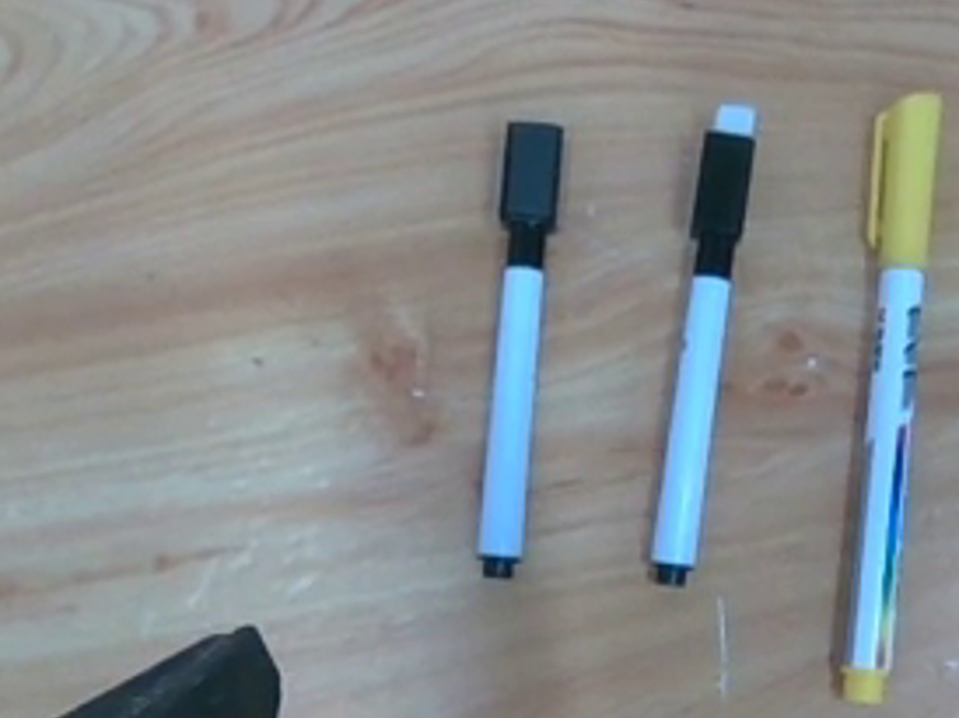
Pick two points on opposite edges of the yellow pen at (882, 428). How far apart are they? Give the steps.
Physical span: about 14.1 cm
Edge pixels: (860, 702), (910, 95)
Apparent span = sqrt((910 - 860)^2 + (702 - 95)^2) = 609 px
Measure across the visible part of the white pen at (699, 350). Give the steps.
Physical span: about 11.0 cm
Edge pixels: (667, 582), (734, 107)
Apparent span = sqrt((734 - 667)^2 + (582 - 107)^2) = 480 px
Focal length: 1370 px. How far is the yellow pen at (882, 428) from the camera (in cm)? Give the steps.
Depth = focal length * physical span / apparent span = 1370 * 14.1 / 609 = 31.7 cm
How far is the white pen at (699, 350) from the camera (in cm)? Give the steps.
Depth = focal length * physical span / apparent span = 1370 * 11.0 / 480 = 31.4 cm
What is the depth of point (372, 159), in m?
0.323
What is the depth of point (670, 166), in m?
0.325
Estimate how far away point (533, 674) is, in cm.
31.5
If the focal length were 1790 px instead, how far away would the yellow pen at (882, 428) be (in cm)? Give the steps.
Depth = focal length * physical span / apparent span = 1790 * 14.1 / 609 = 41.4 cm
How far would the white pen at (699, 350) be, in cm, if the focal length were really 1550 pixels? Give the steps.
Depth = focal length * physical span / apparent span = 1550 * 11.0 / 480 = 35.5 cm
